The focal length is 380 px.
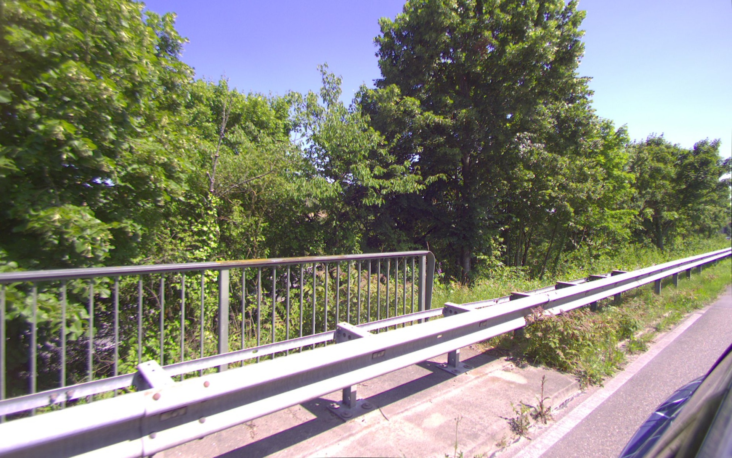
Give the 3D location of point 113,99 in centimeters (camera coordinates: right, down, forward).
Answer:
(-227, -111, 348)

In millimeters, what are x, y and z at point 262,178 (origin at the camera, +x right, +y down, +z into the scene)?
(-1868, -839, 7152)

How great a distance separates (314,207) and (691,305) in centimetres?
774

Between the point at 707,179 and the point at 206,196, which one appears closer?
the point at 206,196

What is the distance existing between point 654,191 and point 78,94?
3107 cm

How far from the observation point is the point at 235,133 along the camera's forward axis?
8.48m

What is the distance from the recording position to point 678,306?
23.1 feet

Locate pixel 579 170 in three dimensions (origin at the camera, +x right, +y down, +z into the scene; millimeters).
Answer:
(8418, -2024, 14593)

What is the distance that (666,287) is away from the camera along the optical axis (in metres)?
8.86

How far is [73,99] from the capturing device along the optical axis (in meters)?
3.39

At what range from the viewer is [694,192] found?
2794cm

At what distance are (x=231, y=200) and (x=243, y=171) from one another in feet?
3.98

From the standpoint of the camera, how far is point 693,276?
10.9 m

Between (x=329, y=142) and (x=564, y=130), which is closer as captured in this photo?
(x=329, y=142)

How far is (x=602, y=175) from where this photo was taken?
13649 mm

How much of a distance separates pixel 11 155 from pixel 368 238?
8.56 metres

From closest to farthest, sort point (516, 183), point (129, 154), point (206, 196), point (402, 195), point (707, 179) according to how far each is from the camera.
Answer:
point (129, 154), point (206, 196), point (402, 195), point (516, 183), point (707, 179)

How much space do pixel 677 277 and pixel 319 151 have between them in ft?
31.4

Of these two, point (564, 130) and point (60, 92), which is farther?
point (564, 130)

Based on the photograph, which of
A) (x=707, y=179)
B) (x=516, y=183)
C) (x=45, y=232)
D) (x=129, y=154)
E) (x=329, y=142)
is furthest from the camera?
(x=707, y=179)

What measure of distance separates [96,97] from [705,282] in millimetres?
13401

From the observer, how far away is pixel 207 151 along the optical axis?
864cm

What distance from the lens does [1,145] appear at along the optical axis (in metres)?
3.51
